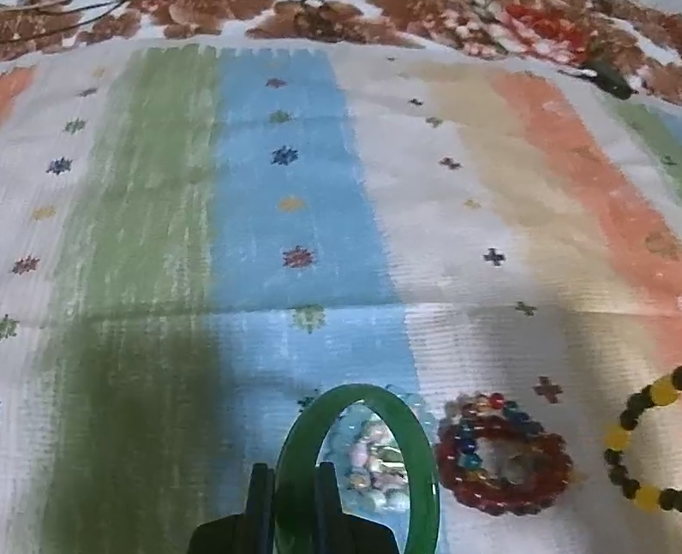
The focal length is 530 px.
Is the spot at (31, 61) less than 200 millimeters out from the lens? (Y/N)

N

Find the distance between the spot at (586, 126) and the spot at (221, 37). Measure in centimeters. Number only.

44.6

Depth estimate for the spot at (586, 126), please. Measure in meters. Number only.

0.570

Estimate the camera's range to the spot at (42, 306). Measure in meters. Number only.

0.290

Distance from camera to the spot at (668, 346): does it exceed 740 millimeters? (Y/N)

N

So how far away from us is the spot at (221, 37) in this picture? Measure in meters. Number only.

0.586

